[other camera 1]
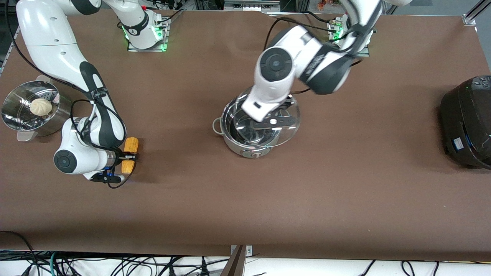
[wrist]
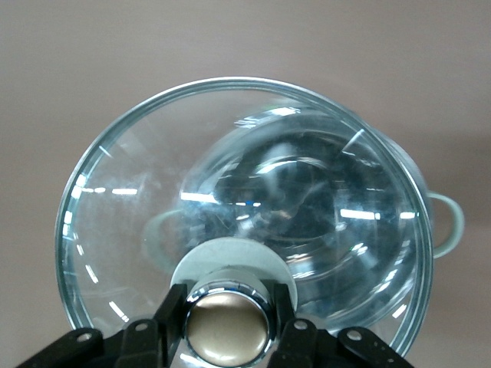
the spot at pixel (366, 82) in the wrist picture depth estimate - 37 cm
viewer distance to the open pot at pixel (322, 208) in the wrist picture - 20 cm
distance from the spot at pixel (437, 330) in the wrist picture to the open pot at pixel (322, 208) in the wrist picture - 42 cm
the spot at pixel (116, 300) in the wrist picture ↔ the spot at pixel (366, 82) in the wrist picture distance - 36 cm
